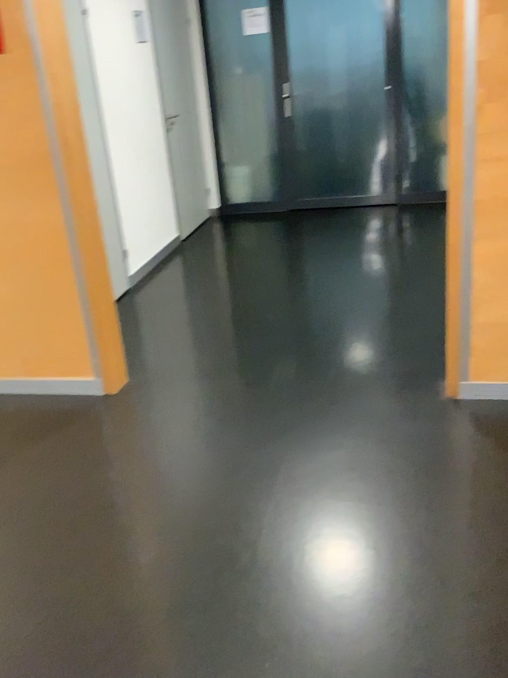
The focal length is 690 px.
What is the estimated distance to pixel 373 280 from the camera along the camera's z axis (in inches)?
170

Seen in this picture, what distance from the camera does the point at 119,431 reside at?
290 centimetres

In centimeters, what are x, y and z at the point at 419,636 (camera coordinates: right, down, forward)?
(41, 74, 177)

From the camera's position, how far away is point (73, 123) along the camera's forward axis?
9.18 ft

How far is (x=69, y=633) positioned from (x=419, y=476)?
122 centimetres

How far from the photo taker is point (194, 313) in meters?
4.09

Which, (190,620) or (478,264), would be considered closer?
(190,620)

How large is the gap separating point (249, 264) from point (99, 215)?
6.70ft

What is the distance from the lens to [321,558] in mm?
2071

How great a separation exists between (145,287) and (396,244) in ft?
5.98

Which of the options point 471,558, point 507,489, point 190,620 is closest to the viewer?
point 190,620

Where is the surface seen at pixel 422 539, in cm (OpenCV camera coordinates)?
(50, 59, 211)

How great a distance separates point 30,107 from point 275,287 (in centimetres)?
202

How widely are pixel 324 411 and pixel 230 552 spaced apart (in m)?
0.90

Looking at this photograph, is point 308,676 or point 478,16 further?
point 478,16

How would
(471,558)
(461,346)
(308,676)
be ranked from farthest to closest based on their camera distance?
(461,346) > (471,558) > (308,676)

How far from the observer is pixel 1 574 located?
2.13 metres

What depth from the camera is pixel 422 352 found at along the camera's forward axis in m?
3.32

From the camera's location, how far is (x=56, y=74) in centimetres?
273

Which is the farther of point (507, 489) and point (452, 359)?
point (452, 359)

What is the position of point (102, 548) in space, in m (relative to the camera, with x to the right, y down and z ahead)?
(-0.47, 0.65, 2.20)

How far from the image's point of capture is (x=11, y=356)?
332 centimetres

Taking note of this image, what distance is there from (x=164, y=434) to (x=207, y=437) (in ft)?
0.61
